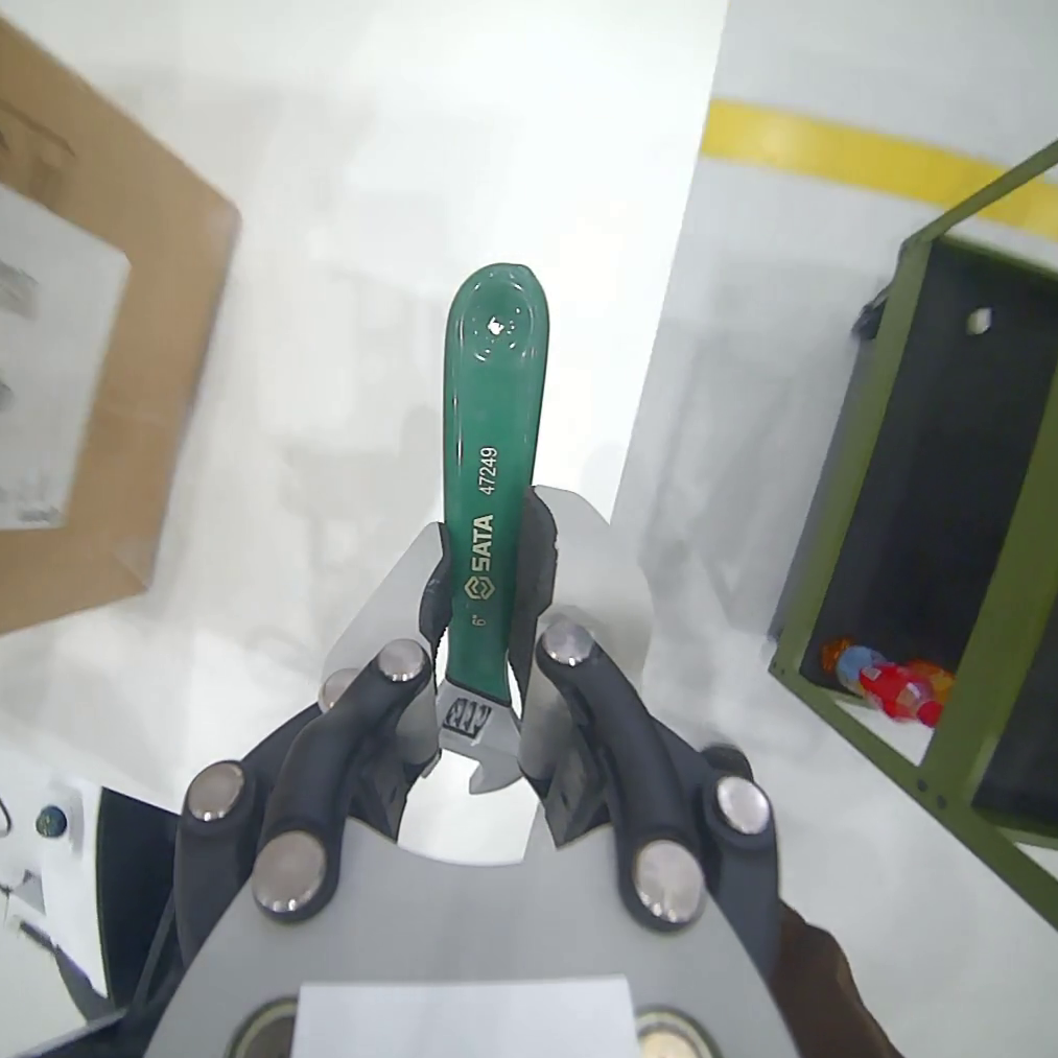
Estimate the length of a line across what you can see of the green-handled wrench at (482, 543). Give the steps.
True size ≈ 12.4 cm
Edges: (469, 756), (501, 264)
Size in pixels = sqrt((501 - 469)^2 + (756 - 264)^2) = 493 px
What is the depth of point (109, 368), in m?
0.229
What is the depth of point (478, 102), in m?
0.247
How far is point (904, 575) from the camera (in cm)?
70.9
